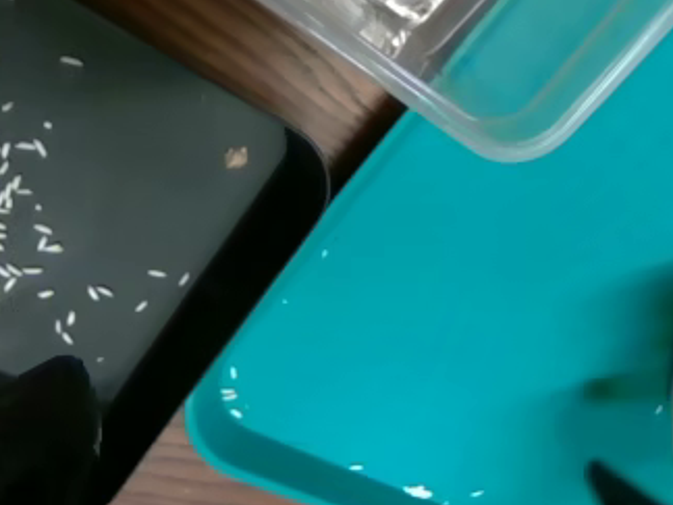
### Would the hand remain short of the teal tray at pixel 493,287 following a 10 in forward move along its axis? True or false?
False

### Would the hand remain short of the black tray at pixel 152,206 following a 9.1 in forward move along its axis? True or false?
False

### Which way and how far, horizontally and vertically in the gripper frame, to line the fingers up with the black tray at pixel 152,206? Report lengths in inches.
It's 4.0 in left and 2.2 in down in the gripper's frame.

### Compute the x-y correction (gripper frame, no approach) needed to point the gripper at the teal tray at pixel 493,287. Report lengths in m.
In the gripper frame, pointing the fingers straight at the teal tray at pixel 493,287 calls for a shift of 0.035 m right and 0.123 m down.

